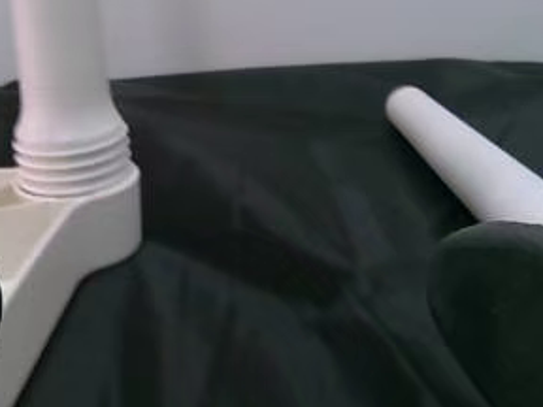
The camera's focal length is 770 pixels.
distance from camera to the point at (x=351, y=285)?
roughly 11.7 in

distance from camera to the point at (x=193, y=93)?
roughly 20.7 in

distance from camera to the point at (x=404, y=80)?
roughly 20.7 in

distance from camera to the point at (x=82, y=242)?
roughly 11.7 in

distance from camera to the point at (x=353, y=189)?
roughly 14.8 in

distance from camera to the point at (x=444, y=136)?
roughly 13.5 in

